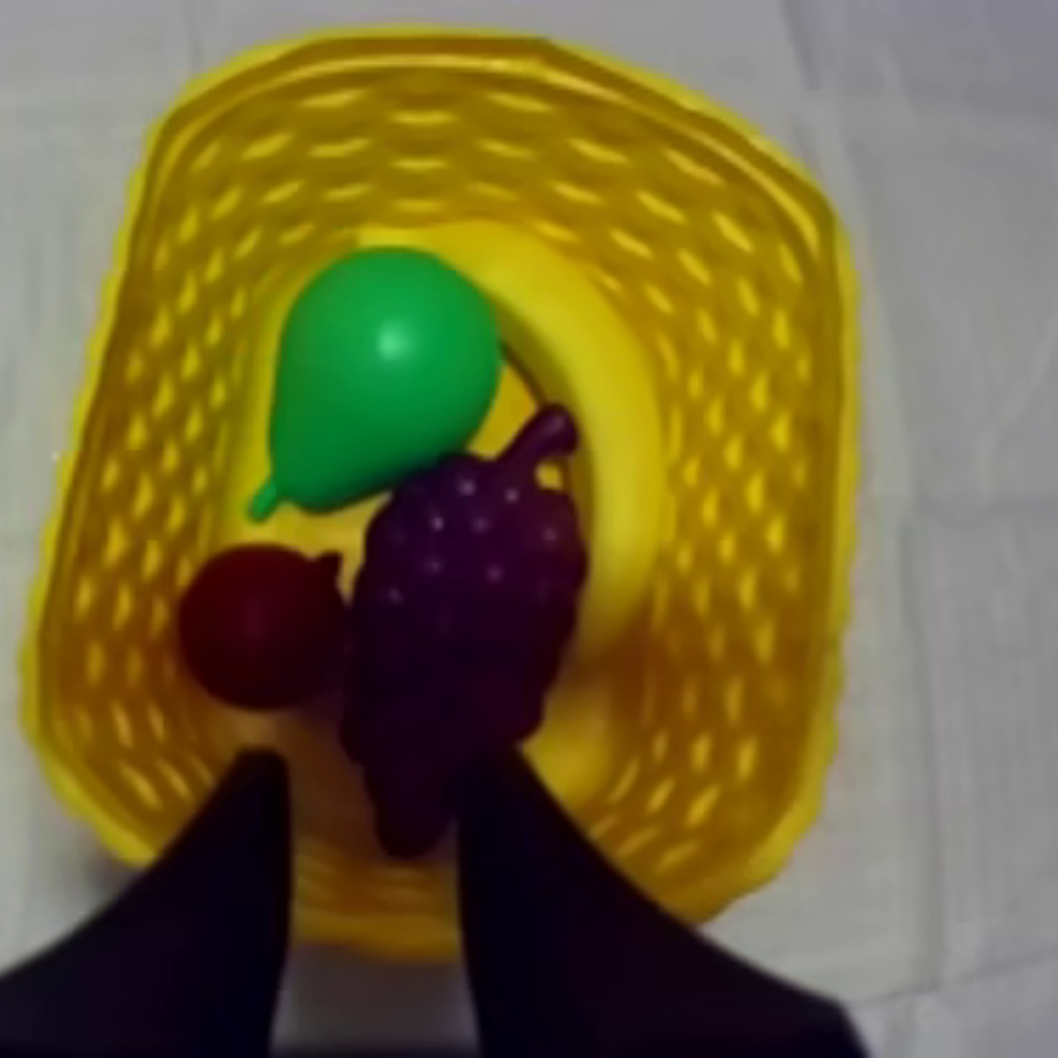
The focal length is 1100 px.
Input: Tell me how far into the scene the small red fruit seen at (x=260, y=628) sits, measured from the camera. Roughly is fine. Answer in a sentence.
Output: In this image, the depth of the small red fruit seen at (x=260, y=628) is roughly 29 cm.
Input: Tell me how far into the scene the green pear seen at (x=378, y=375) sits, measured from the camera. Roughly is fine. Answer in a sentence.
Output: In this image, the depth of the green pear seen at (x=378, y=375) is roughly 29 cm.
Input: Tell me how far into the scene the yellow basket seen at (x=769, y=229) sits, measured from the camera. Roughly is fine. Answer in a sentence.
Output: In this image, the depth of the yellow basket seen at (x=769, y=229) is roughly 28 cm.
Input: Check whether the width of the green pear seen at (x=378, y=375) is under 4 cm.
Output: no
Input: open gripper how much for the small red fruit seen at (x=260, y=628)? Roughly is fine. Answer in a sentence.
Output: Edge to edge, the small red fruit seen at (x=260, y=628) spans 5 cm.
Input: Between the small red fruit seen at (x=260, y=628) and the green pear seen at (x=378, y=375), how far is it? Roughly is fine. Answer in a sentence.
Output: The small red fruit seen at (x=260, y=628) lies at a distance from the green pear seen at (x=378, y=375) of about 7 cm.
